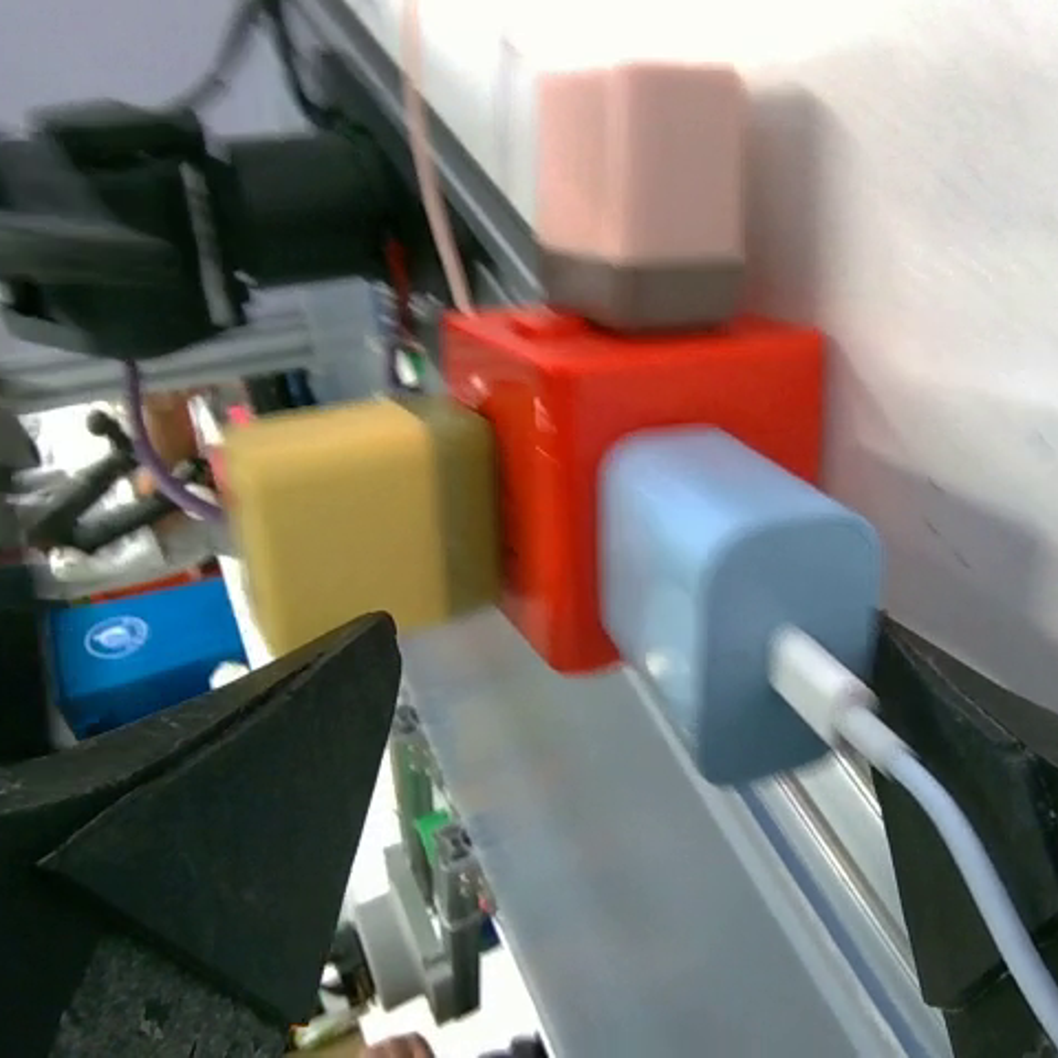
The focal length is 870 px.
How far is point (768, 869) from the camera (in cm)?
23.7
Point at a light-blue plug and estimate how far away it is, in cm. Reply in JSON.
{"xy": [721, 549], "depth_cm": 11.6}
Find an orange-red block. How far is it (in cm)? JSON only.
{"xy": [560, 386], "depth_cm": 14.2}
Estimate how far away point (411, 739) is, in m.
0.747
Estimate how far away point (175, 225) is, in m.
0.319
